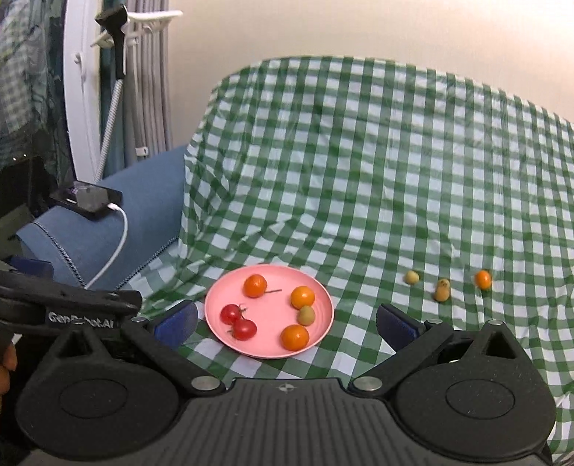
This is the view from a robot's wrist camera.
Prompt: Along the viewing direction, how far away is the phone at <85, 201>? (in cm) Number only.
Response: 37.0

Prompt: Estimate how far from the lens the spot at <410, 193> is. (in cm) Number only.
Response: 63.0

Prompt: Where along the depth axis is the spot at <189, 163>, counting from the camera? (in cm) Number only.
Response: 58.2

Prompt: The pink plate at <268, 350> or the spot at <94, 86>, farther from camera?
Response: spot at <94, 86>

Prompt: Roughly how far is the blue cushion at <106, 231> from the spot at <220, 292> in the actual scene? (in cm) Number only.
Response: 21.5

